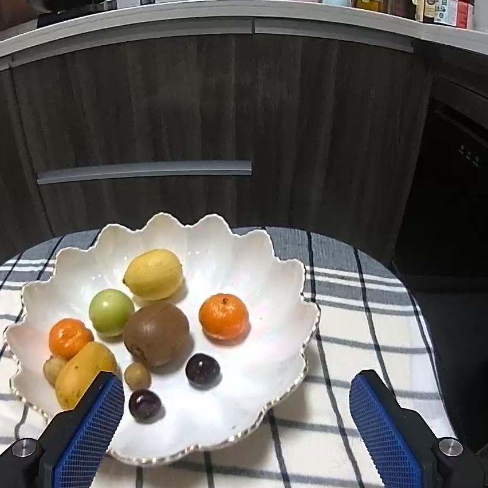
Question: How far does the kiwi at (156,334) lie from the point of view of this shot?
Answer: Close to 29.7 centimetres.

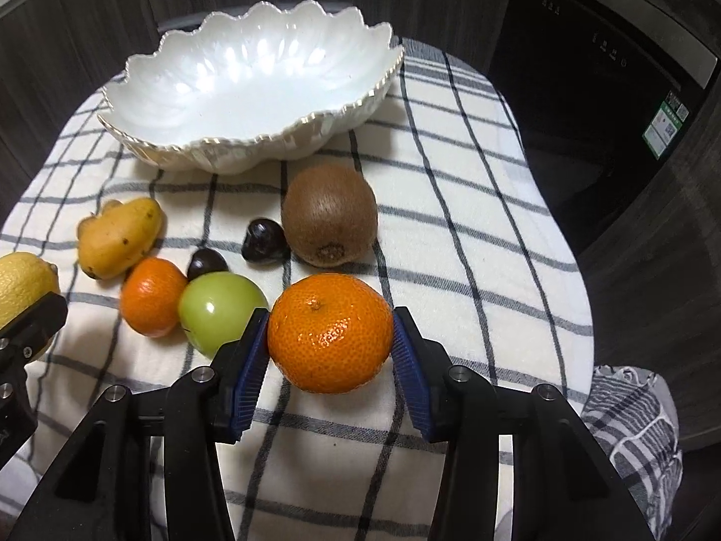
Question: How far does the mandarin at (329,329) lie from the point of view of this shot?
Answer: Close to 9.4 centimetres.

